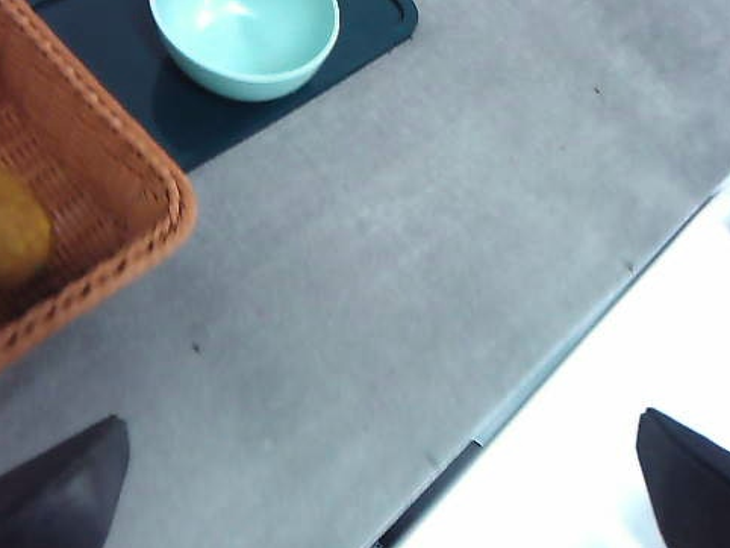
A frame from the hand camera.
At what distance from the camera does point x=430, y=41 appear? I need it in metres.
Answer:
~0.551 metres
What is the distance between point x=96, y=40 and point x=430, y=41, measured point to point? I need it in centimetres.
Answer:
~24.9 centimetres
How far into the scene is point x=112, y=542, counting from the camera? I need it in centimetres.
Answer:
~36.6 centimetres
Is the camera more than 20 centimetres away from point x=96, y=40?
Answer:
yes
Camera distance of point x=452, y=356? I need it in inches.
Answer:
~17.8 inches
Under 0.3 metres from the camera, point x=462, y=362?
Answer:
no
